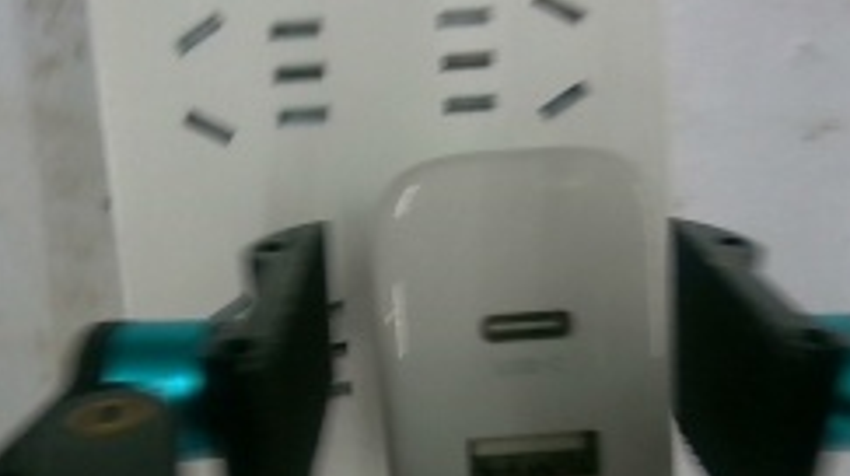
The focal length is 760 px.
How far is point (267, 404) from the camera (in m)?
0.076
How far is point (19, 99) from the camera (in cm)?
14.2
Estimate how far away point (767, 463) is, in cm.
7.9
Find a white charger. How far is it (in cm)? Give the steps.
Position in the image: (526, 393)
Endpoints: (382, 406), (664, 384)
Size in the image = sqrt((664 - 382)**2 + (406 - 384)**2) = 283 px
Real size ~ 3.5 cm
Depth = focal length * real size / size in the image = 760 * 3.5 / 283 = 9.4 cm
